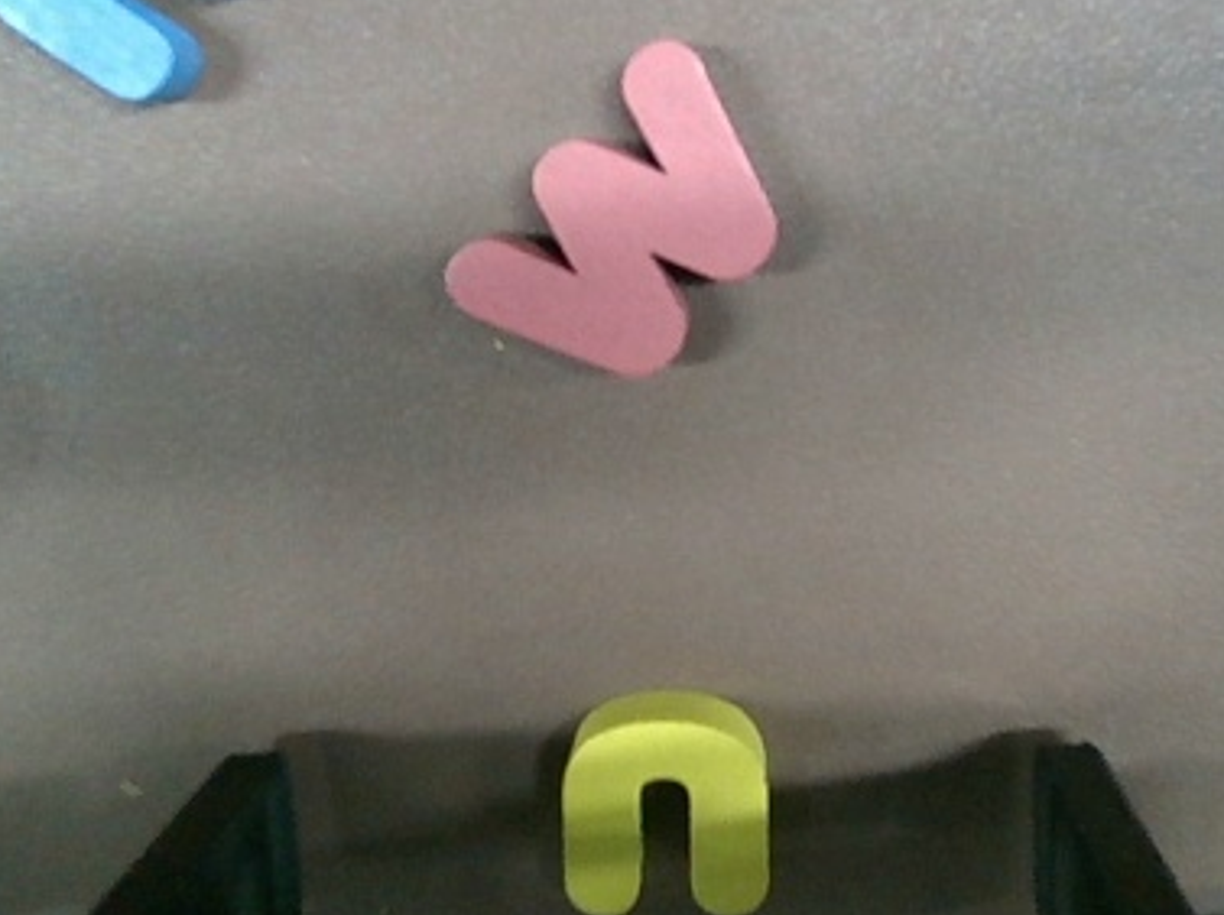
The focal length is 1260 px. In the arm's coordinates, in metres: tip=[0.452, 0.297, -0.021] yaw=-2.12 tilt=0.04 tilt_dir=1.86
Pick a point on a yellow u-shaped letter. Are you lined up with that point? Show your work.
Yellow u-shaped letter: pixel (647, 741)
Where the gripper would land: (667, 767)
Gap right in the image ~ -0.001 m
Gap up in the image ~ 0.015 m
Image right, in the arm's axes = (cos(yaw), sin(yaw)) = (cos(-2.12), sin(-2.12)) = (-0.522, -0.853)
Image up, in the arm's axes = (-sin(yaw), cos(yaw)) = (0.853, -0.522)
Move = gap right * image right + gap up * image up = -0.001 * (-0.522, -0.853) + 0.015 * (0.853, -0.522) = (0.013, -0.007) m
New position = tip + move = (0.452, 0.297) + (0.013, -0.007) = (0.465, 0.290) m
Distance to move = sqrt(0.013**2 + (-0.007)**2) = 0.015 m
Lined up (within 0.02 m)? 0.015 < 0.02, so yes
